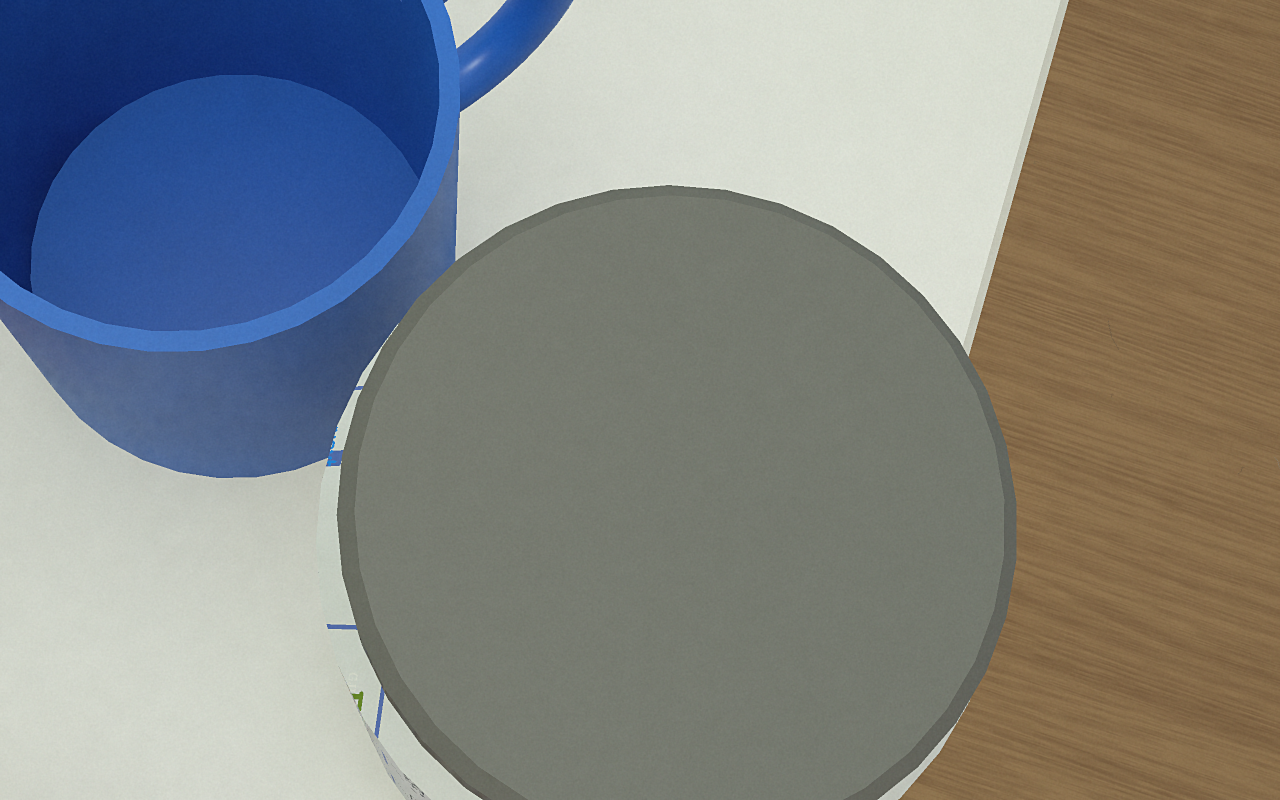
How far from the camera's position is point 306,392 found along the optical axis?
0.308 m

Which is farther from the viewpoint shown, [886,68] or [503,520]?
[886,68]

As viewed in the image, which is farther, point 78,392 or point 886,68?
point 886,68

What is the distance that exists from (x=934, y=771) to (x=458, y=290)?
0.926m

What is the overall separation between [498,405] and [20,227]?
0.165 meters

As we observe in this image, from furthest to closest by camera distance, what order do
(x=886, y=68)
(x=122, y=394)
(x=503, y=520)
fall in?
(x=886, y=68)
(x=122, y=394)
(x=503, y=520)

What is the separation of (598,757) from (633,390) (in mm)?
41

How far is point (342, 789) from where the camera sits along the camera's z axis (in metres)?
0.343

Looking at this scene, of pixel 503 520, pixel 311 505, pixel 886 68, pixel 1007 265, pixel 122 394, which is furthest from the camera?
pixel 1007 265

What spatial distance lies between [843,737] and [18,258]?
0.651 ft

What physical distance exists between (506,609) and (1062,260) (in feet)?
3.325

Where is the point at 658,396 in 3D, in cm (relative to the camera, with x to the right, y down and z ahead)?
(0.2, 0.0, 21.8)

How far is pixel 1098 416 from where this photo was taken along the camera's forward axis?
3.802 ft

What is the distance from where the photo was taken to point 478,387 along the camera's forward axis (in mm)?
216

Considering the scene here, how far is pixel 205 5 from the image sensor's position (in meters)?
0.339

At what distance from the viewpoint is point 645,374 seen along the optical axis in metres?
0.218

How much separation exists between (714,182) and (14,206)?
130 mm

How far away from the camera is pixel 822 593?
214 mm

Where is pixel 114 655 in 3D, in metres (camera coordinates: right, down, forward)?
(-0.093, 0.045, 0.344)

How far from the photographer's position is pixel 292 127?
0.367 meters

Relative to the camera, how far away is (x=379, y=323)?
299 mm

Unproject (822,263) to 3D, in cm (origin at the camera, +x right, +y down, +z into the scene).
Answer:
(2.1, -1.6, 22.4)
